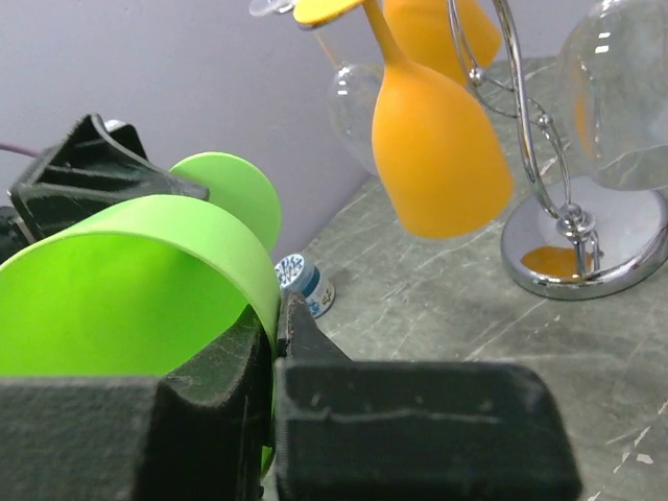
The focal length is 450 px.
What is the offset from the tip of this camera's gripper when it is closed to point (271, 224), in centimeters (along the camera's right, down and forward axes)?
(-1.9, -3.3, 11.3)

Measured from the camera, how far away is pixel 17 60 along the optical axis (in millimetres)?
502

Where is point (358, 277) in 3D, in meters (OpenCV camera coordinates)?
(0.032, 0.036, 0.618)

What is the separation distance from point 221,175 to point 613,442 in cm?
33.0

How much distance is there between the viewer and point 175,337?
6.30 inches

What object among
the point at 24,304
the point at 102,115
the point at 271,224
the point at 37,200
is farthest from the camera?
the point at 102,115

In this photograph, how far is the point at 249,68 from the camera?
0.64 m

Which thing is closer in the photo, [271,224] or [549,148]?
[271,224]

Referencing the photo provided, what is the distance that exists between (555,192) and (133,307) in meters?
0.46

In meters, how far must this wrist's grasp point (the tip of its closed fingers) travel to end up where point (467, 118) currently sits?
0.18

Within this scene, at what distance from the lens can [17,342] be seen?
11.9cm

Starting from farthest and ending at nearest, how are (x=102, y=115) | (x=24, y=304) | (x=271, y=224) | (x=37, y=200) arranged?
(x=102, y=115) > (x=271, y=224) > (x=37, y=200) > (x=24, y=304)

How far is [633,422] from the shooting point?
34.0cm

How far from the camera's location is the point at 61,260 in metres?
0.13

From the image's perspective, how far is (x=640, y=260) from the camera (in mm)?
402

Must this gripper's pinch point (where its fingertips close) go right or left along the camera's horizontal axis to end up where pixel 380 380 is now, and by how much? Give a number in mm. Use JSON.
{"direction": "right", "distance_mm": 21}

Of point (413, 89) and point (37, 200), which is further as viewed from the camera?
point (413, 89)

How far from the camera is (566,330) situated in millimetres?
412

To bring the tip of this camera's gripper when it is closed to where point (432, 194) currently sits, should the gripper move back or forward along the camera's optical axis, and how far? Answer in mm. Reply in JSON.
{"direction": "forward", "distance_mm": 144}

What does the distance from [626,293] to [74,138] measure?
436 mm

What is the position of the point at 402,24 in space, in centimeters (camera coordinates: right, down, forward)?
(5.4, -18.2, 36.7)

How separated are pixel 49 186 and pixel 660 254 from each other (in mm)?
454

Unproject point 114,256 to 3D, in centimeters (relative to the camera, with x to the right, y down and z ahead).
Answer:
(-7.5, 0.2, 14.8)

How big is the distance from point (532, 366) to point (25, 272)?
398mm

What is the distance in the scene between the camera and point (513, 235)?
49.0 cm

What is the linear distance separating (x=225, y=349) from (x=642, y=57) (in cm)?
26.2

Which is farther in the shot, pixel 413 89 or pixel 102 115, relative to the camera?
pixel 102 115
